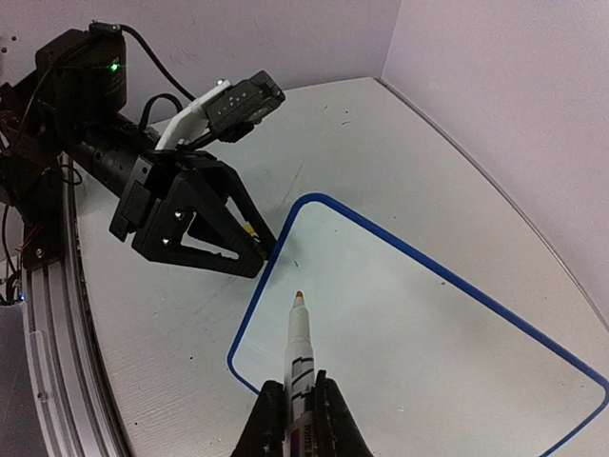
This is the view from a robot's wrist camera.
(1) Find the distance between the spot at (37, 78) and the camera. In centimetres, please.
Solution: 16.6 centimetres
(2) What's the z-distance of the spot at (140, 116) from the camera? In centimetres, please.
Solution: 56.0 centimetres
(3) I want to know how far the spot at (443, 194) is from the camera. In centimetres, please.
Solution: 52.8 centimetres
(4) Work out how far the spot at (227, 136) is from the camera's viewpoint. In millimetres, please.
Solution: 214 millimetres
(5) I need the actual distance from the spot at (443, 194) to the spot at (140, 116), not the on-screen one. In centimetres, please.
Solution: 58.0 centimetres
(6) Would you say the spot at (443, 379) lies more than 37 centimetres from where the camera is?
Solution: no
